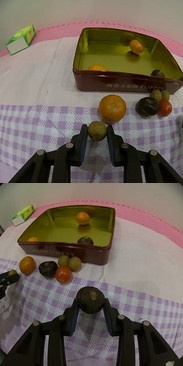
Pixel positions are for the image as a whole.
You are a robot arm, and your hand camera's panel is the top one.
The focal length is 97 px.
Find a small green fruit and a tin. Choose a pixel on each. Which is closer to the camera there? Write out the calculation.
Small green fruit: pixel (97, 132), depth ~ 10.8 cm
Tin: pixel (121, 84), depth ~ 15.0 cm
Comparison: 10.8 < 15.0
Closer: small green fruit
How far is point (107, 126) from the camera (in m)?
0.11
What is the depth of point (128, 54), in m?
0.22
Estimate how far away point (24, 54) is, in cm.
23.1
